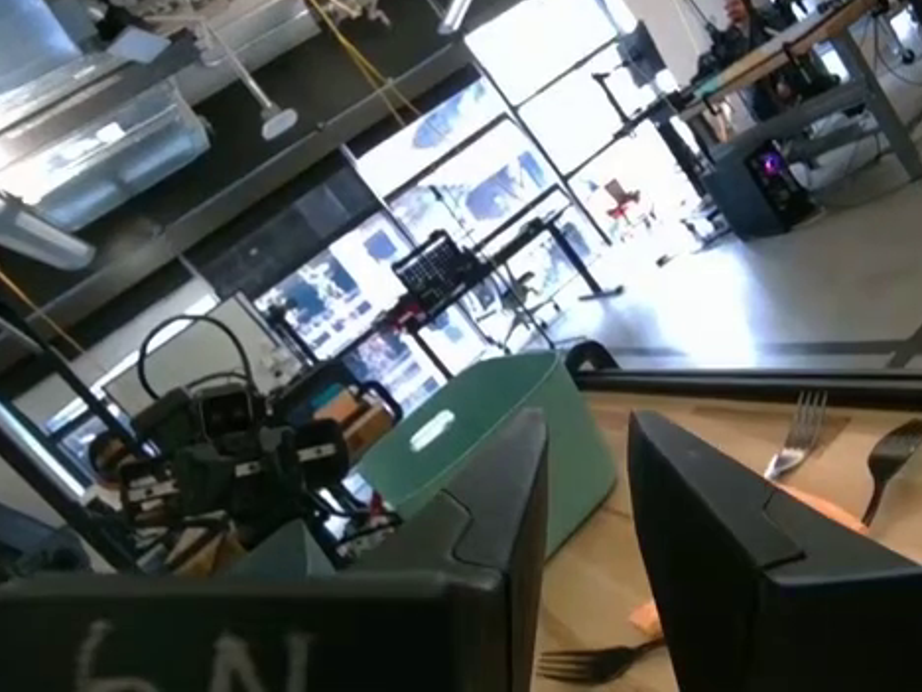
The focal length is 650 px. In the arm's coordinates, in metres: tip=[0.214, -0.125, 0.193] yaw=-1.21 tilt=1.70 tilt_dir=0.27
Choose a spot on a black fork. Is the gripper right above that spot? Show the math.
Black fork: pixel (895, 448)
Going straight down, the gripper lands: below the image
Offset right in the image ≈ 0.100 m
Offset up in the image ≈ 0.234 m
Image right, in the arm's axes = (cos(yaw), sin(yaw)) = (cos(-1.21), sin(-1.21)) = (0.353, -0.936)
Image up, in the arm's axes = (-sin(yaw), cos(yaw)) = (0.936, 0.353)
Move = offset right × image right + offset up × image up = 0.100 × (0.353, -0.936) + 0.234 × (0.936, 0.353) = (0.254, -0.011) m
Target = tip + move = (0.214, -0.125) + (0.254, -0.011) = (0.468, -0.136) m
Length of the move = √(0.254² + (-0.011)²) = 0.254 m
Lined up (within 0.02 m)? 0.254 ≥ 0.02, so no
